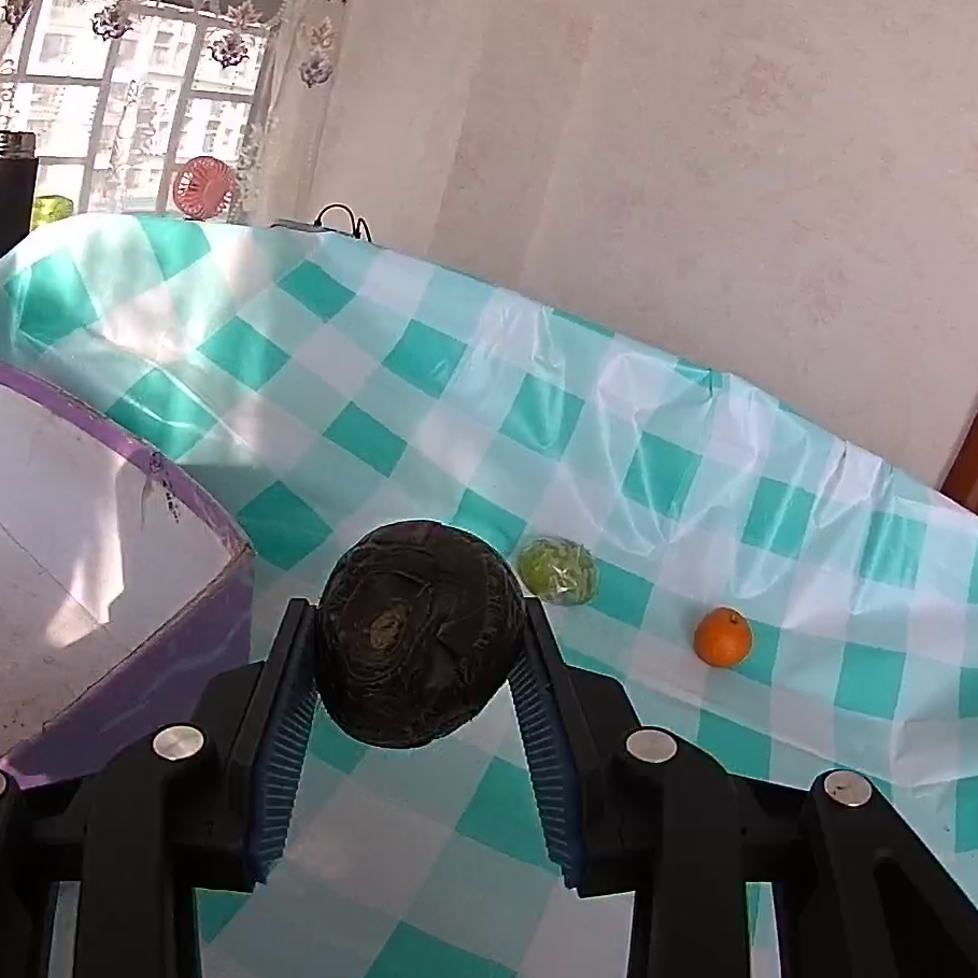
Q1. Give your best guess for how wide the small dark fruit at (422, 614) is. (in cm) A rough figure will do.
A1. About 4 cm, judging by the image.

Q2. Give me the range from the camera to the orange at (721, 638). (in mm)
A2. 422 mm.

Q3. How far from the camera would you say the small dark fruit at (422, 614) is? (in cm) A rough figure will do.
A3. About 11 cm.

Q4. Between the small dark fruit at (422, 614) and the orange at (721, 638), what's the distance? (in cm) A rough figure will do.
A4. Straight line: 39 cm.

